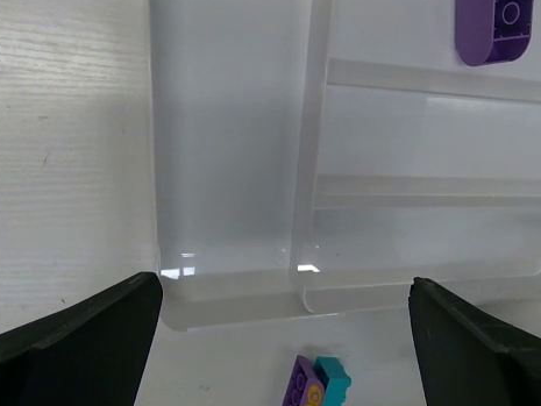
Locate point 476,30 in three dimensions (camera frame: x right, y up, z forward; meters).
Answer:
(0.139, 0.116, 0.307)

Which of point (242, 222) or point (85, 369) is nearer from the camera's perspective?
point (85, 369)

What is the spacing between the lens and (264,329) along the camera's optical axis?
36.9 centimetres

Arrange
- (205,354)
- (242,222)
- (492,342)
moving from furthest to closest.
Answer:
(205,354)
(242,222)
(492,342)

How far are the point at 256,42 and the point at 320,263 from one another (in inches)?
6.64

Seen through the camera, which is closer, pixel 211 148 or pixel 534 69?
pixel 211 148

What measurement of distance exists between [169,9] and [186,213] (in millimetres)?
129

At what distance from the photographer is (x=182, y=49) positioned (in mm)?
294

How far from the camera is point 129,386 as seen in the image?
12.5cm

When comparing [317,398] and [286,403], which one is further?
[286,403]

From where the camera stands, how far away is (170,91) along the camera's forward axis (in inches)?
11.75

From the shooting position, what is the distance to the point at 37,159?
29.3 cm

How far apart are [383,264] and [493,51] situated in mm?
178

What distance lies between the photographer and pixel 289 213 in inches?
13.49

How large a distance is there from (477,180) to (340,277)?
14.1cm

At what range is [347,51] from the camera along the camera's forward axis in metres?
0.317

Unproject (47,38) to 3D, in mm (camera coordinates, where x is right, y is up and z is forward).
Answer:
(-128, 94, 276)

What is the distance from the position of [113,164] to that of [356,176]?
0.563 feet

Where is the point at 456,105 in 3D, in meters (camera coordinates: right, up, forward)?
(0.144, 0.075, 0.349)

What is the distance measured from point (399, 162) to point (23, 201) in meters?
0.263

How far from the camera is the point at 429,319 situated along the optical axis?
12.0 cm

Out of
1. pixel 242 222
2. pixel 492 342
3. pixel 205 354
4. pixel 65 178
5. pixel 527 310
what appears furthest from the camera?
pixel 527 310

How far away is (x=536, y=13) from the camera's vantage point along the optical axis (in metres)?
0.343
